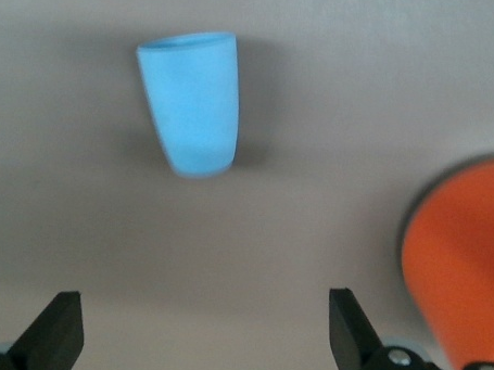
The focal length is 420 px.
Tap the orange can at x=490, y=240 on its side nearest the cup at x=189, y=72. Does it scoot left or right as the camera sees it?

Right

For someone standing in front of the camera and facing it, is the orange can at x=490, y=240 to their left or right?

Left

